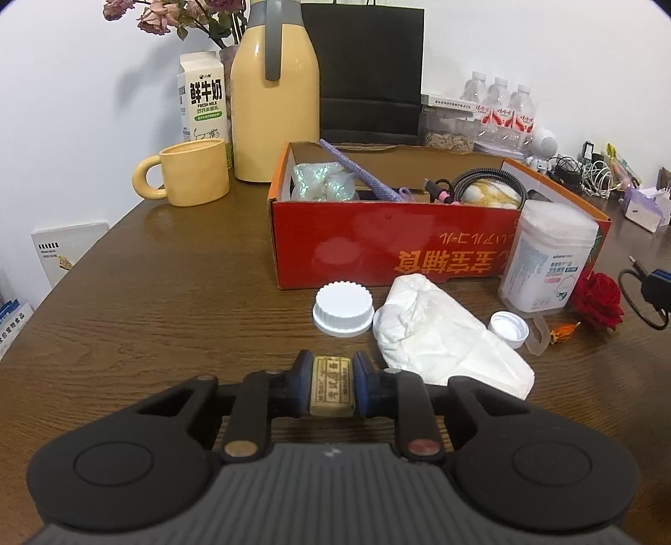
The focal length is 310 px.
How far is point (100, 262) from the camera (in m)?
0.268
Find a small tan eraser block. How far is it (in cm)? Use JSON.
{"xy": [332, 384], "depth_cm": 12.7}
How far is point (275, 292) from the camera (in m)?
0.233
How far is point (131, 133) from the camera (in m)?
0.598
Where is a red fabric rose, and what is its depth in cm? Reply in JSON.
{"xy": [598, 299], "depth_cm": 18.8}
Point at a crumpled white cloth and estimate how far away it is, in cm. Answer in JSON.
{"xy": [440, 331], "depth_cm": 17.6}
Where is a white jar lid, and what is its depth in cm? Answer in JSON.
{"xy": [343, 310], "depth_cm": 19.3}
